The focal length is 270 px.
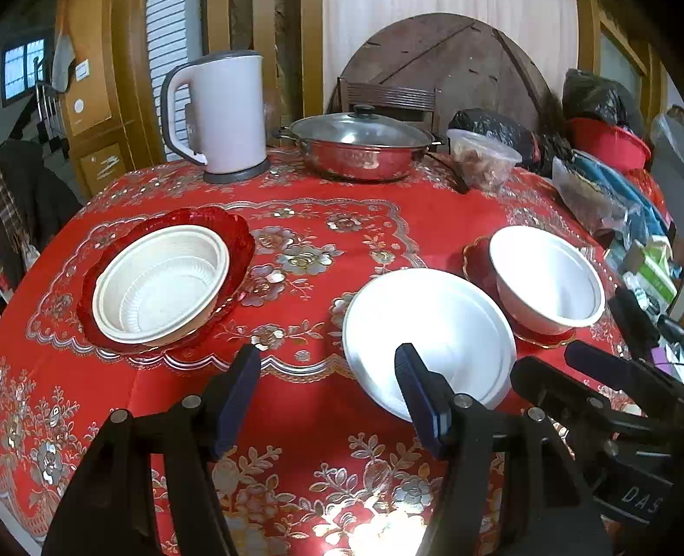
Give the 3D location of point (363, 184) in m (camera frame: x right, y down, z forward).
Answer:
(0.038, -0.159, 0.435)

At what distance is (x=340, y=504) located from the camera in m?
0.126

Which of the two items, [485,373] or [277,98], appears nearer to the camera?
[485,373]

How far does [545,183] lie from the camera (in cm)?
59.2

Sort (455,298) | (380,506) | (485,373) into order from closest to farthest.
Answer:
(380,506) → (485,373) → (455,298)

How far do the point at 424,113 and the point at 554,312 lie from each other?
3.125ft

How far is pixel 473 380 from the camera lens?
170 mm

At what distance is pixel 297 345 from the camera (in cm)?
21.5

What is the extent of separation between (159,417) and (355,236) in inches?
11.44

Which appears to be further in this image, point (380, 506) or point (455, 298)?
point (455, 298)

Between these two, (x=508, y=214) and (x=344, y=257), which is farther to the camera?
(x=508, y=214)

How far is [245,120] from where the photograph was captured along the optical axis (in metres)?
0.386

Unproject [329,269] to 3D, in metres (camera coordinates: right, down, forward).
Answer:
(-0.013, -0.009, 0.281)

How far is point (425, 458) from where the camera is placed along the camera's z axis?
5.89 inches

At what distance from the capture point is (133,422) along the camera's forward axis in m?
0.057

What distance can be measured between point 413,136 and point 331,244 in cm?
32.1

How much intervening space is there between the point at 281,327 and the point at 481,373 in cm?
16.9

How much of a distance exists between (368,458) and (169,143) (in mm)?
505

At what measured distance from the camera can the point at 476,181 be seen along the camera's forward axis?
457mm

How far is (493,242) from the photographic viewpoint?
0.247 m

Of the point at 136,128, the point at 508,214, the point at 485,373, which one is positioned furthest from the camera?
the point at 136,128

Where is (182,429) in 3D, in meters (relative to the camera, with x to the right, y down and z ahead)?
(-0.045, 0.044, 0.058)

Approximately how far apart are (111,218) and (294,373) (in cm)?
48.3
